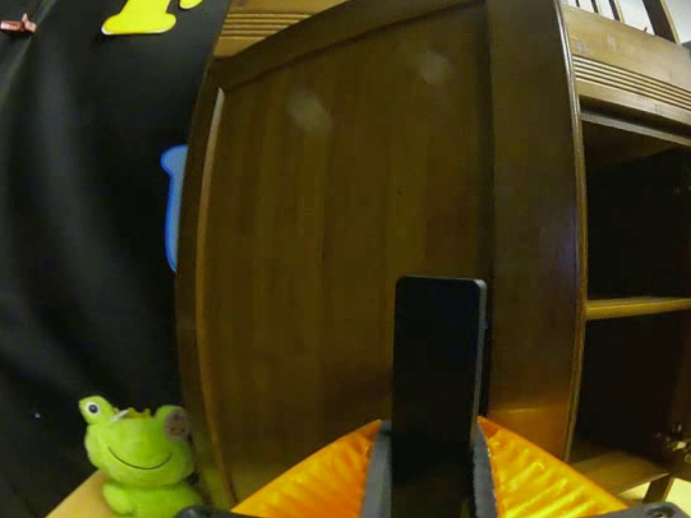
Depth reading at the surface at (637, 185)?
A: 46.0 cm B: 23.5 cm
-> A
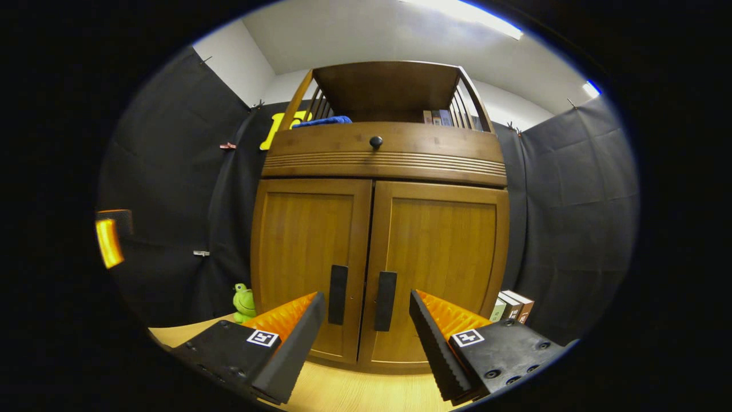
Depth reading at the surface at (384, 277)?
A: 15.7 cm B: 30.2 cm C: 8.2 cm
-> B
